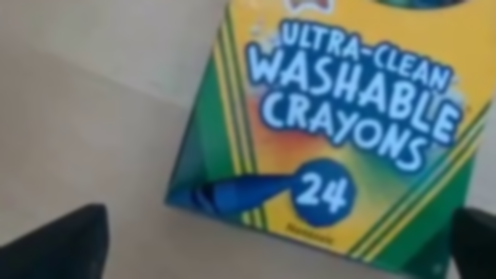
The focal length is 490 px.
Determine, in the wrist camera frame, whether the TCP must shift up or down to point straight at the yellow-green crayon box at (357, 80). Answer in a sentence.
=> For the jaws to point directly at the yellow-green crayon box at (357, 80), the camera frame direction is up.
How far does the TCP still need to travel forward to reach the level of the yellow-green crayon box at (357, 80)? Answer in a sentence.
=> The remaining forward travel before the fingers are even with the yellow-green crayon box at (357, 80) is 22 mm.
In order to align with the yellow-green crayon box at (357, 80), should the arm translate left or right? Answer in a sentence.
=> To reach the yellow-green crayon box at (357, 80), the hand has to go right.
